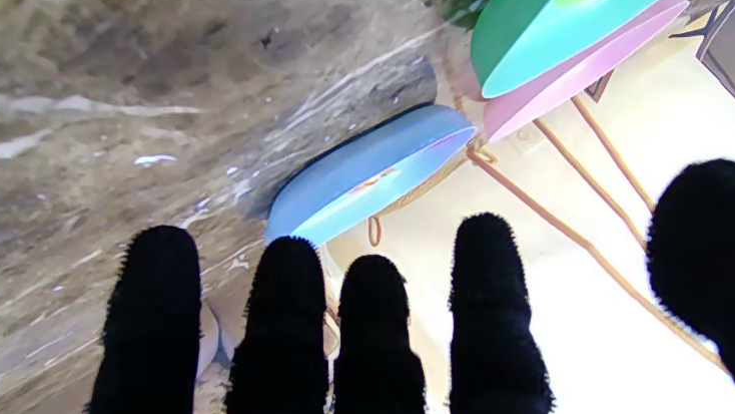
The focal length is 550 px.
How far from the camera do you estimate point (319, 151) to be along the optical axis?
0.260 metres

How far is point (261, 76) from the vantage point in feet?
0.526

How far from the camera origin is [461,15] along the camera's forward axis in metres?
0.208

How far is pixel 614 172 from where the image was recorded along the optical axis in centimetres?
72.8

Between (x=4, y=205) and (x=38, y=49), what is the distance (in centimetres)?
6.1

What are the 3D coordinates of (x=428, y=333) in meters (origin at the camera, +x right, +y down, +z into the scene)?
(0.070, 0.145, 0.620)

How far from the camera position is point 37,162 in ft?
0.437

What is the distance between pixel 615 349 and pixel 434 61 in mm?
541

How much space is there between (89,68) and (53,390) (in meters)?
0.429

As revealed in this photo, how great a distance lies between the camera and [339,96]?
212 mm

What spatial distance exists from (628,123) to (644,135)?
26 millimetres

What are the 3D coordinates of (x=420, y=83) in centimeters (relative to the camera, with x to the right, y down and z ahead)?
(2.4, -5.6, 25.6)

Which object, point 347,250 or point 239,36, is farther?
point 347,250

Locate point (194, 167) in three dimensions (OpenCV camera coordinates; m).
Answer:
(-0.061, -0.014, 0.194)

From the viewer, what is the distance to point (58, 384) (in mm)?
435

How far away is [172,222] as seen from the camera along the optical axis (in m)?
0.232

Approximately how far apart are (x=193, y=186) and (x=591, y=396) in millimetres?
577

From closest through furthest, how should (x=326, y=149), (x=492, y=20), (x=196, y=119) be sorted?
(x=196, y=119), (x=492, y=20), (x=326, y=149)

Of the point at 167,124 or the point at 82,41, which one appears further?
the point at 167,124

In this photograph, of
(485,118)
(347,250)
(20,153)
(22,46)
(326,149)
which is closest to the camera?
(22,46)

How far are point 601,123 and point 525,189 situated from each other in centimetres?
14.1

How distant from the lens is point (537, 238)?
2.246 ft

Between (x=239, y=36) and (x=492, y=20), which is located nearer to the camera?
(x=239, y=36)
